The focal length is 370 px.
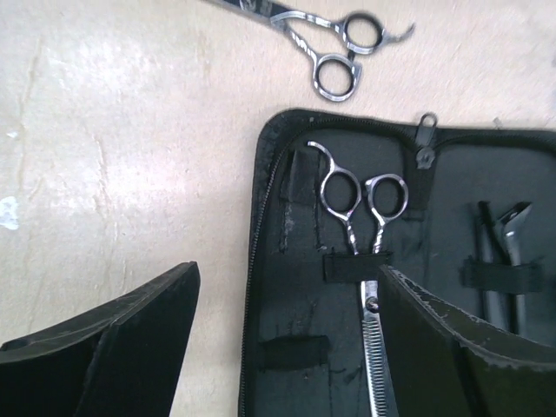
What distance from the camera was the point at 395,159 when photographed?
0.215m

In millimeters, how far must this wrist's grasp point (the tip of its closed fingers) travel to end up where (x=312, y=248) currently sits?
63

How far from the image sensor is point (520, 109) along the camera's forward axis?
22.7cm

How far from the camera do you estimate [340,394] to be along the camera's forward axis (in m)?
0.215

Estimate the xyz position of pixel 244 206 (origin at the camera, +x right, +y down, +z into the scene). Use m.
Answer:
(-0.019, -0.001, 0.216)

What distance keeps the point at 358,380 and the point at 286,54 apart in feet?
0.641

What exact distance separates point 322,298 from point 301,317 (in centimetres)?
1.6

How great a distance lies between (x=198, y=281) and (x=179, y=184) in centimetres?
8.0

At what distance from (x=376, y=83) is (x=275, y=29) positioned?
0.066m

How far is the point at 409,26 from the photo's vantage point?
0.220 metres

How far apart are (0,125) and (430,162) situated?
236 millimetres

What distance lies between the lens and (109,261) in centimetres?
21.1

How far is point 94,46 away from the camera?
208 millimetres

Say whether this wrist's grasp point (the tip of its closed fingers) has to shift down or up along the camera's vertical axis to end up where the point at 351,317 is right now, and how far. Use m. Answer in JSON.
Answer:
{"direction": "down", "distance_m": 0.038}

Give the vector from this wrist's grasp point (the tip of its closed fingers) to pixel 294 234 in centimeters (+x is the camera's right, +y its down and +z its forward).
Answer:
(0.6, -1.1, 5.8)

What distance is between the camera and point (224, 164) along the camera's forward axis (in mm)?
214

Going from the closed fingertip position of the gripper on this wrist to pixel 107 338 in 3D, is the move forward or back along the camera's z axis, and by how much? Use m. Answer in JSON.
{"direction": "back", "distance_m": 0.067}

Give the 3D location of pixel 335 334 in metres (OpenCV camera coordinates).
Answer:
(0.034, 0.073, 0.213)

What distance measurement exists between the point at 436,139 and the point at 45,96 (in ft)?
0.716

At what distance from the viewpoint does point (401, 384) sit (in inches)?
4.14

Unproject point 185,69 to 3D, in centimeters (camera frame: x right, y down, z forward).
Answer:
(-5.1, -7.7, 21.2)

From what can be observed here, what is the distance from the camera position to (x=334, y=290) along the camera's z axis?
21.2cm
